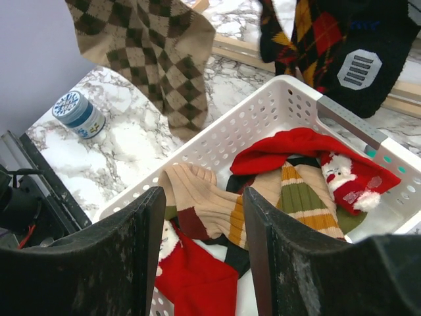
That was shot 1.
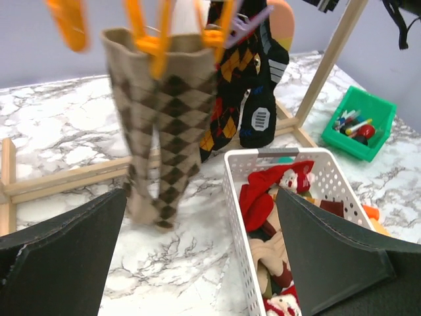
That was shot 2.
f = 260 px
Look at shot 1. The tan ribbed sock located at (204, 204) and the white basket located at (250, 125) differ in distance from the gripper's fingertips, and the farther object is the white basket.
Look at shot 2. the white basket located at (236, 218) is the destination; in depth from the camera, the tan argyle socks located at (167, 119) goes farther
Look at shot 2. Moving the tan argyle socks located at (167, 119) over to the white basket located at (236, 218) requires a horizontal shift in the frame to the right.
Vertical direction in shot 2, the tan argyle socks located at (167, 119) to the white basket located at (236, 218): down.
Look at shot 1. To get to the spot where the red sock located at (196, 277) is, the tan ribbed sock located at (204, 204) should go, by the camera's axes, 0.8 cm left, 8.1 cm down and 1.3 cm back.
